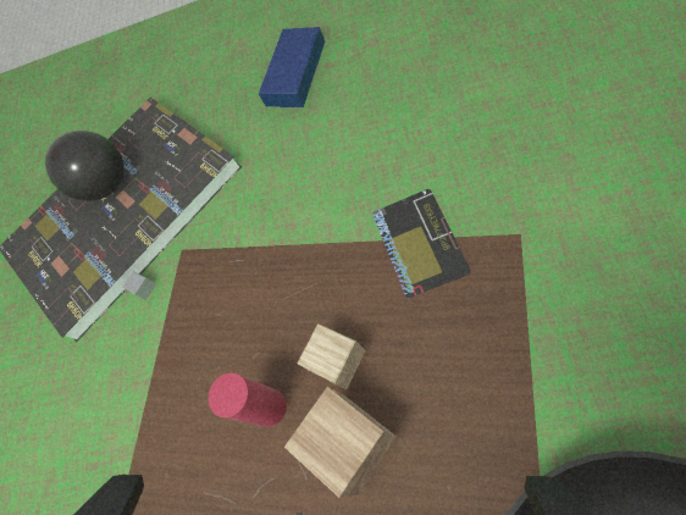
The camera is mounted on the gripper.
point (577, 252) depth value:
35 centimeters
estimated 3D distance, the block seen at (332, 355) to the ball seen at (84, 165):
29 centimeters
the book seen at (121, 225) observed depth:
47 centimeters
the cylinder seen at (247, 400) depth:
31 centimeters
